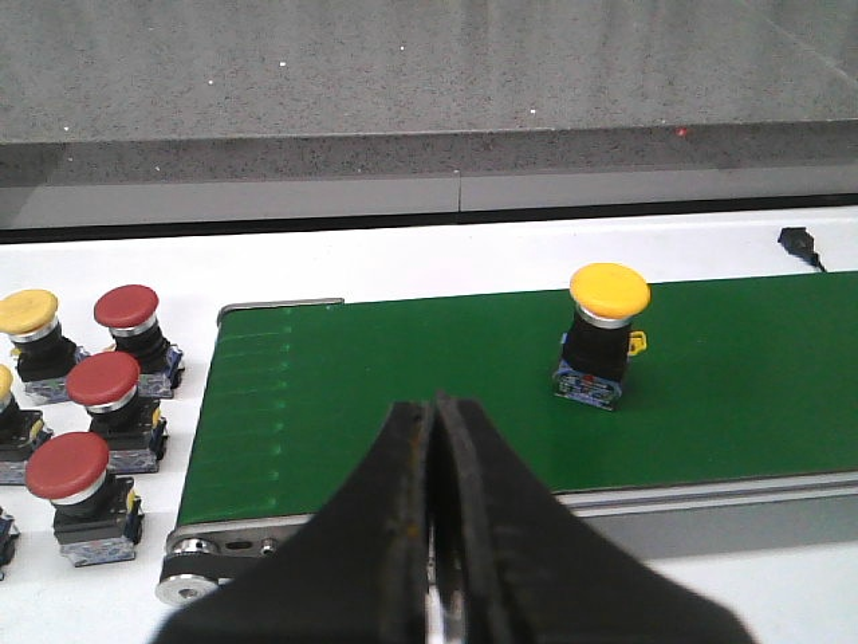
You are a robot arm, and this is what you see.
Input: What horizontal direction, left or right, takes the red button at pixel (70, 462) to the yellow round-capped button at pixel (611, 291) in this picture?
Output: right
Input: Is the yellow round-capped button at pixel (611, 291) less broad than 2 cm?
Output: no
